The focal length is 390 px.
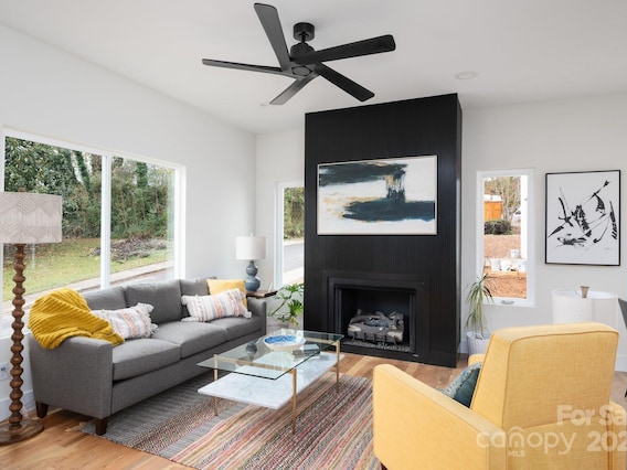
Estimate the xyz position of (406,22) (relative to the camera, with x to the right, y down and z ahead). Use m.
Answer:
(0.64, -1.46, 2.70)

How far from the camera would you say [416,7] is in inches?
99.1

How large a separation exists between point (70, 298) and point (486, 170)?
4223 millimetres

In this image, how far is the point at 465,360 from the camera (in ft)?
14.0

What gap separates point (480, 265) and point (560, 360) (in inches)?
126

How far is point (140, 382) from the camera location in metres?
2.80

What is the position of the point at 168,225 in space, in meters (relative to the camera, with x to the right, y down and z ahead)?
(-1.64, -0.11, 4.44)

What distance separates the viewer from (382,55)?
125 inches

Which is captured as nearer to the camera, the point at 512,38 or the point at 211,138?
the point at 512,38

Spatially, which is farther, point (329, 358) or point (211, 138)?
point (211, 138)

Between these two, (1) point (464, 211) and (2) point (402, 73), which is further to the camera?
(1) point (464, 211)

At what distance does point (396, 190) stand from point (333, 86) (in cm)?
126

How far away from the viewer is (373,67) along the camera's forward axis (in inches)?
134

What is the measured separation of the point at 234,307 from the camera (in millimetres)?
4064

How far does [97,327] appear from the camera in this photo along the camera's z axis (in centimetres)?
283

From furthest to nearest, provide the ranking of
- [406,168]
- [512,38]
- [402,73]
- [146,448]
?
[406,168] > [402,73] > [512,38] > [146,448]

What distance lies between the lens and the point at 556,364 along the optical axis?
146 cm

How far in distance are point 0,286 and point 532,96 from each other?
501 cm

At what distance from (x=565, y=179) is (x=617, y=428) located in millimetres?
3206

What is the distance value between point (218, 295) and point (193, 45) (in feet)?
7.65

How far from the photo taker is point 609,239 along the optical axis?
13.0ft

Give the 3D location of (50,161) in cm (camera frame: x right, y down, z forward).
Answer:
(-216, -60, 324)

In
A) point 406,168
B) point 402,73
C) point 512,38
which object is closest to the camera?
point 512,38
